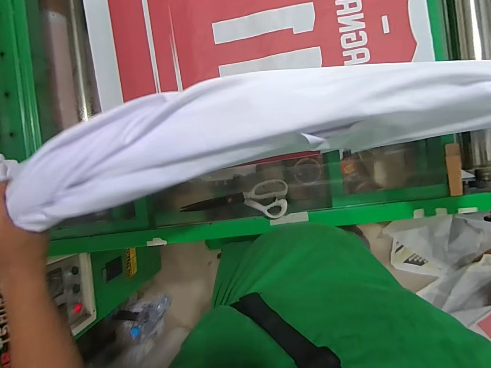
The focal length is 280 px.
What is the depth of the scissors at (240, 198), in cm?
63.6
